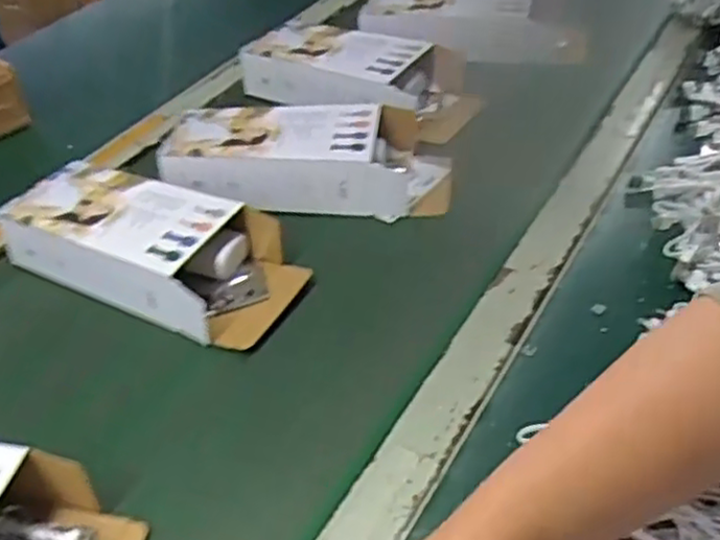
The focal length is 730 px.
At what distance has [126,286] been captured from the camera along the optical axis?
0.550 meters

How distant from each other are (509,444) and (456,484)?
4.2 centimetres

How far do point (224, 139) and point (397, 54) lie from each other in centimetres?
22.3

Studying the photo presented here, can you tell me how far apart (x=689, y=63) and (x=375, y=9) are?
13.23 inches

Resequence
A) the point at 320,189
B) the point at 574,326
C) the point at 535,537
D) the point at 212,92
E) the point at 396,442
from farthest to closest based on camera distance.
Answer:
the point at 212,92 > the point at 320,189 > the point at 574,326 > the point at 396,442 > the point at 535,537

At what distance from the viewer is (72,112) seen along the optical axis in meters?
1.811

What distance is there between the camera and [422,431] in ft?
1.509

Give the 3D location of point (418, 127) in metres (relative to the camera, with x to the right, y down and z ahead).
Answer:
(0.056, -0.138, 0.729)

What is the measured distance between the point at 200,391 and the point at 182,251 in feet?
0.383

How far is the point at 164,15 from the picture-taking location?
1.586 m

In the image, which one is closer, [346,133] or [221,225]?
[221,225]

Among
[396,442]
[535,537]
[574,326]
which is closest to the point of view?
[535,537]

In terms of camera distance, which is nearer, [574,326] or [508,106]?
[574,326]

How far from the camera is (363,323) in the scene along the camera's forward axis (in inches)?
22.36

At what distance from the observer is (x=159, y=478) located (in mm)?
577

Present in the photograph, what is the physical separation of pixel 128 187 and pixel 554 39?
0.579 metres

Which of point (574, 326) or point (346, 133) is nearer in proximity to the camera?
point (574, 326)

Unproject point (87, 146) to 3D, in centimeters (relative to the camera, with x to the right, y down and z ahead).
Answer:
(-72.0, -32.4, 191.1)

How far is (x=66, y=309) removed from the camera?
58.2cm

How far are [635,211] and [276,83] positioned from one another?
39.2cm

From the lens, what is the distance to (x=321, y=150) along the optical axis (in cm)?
63.8

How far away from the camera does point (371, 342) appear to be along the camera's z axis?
56.5 centimetres

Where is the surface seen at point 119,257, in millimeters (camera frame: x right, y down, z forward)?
(-181, -9, 544)
